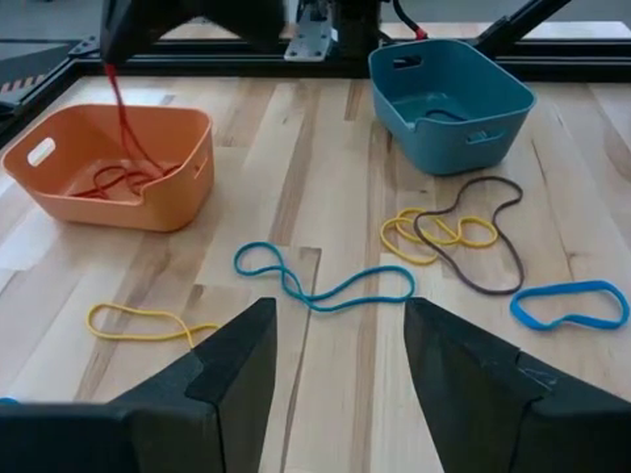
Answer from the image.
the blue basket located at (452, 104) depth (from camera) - 17.6in
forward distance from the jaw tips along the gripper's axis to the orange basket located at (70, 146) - 11.7in
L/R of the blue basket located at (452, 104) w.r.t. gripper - right
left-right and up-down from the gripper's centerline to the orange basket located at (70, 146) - left by 8.8in, up by 0.2in
